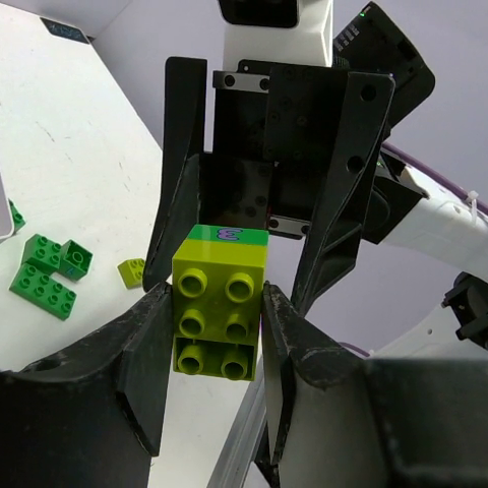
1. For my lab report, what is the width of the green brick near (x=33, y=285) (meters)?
approximately 0.031 m
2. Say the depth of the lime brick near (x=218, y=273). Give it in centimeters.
approximately 13.4 cm
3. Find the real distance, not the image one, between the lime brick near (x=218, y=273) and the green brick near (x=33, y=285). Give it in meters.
approximately 0.325 m
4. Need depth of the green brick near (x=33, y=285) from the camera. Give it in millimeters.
approximately 395 mm
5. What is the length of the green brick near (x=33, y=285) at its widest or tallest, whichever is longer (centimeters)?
approximately 6.3 cm
